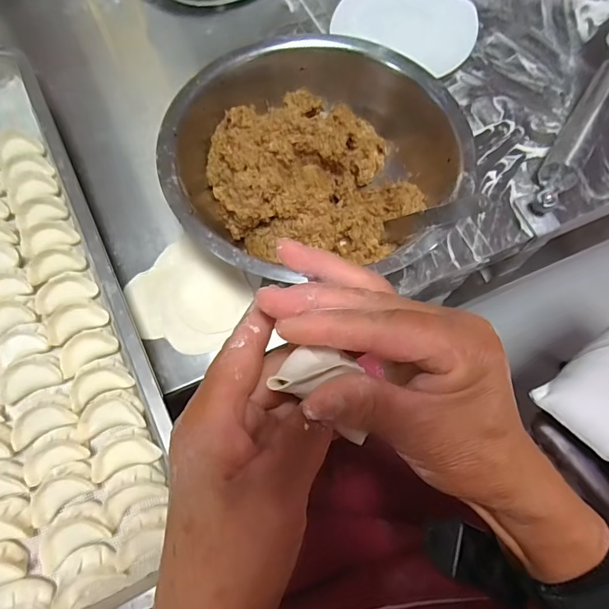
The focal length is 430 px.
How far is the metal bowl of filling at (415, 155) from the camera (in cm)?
42.7
